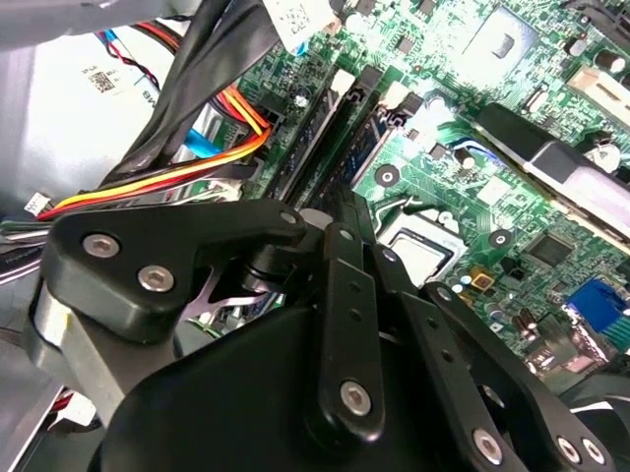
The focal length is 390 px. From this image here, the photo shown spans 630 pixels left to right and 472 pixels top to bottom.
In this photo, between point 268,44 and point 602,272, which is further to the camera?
point 602,272

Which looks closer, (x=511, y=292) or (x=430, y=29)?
(x=430, y=29)

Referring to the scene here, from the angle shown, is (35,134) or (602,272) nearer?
(35,134)

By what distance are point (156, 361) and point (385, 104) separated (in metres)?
0.126

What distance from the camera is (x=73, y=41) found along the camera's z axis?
17.4cm

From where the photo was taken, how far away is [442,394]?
0.244 ft

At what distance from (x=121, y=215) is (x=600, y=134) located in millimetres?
202

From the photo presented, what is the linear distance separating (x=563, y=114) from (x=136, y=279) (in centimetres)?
18.9

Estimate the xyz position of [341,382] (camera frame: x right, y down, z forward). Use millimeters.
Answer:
(5, 25, 66)

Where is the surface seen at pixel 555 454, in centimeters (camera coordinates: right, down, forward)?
(4.8, 4.5, 7.7)

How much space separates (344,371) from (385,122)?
0.374 feet

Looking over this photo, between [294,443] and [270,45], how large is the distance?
0.087 meters

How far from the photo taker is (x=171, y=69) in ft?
0.359

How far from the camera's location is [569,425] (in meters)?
0.088

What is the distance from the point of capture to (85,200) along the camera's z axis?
138 millimetres

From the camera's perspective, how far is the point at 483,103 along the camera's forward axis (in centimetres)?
17.1

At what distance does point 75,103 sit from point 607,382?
11.51 inches

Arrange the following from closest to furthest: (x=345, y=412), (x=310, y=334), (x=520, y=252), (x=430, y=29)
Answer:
(x=345, y=412)
(x=310, y=334)
(x=430, y=29)
(x=520, y=252)

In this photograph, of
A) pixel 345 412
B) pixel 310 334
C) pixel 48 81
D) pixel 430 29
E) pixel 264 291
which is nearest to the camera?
pixel 345 412

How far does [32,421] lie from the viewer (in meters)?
0.144

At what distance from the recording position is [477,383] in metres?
0.105

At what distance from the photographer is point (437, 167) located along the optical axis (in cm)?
18.7

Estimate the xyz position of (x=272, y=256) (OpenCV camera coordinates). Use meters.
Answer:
(-0.012, 0.007, 0.116)
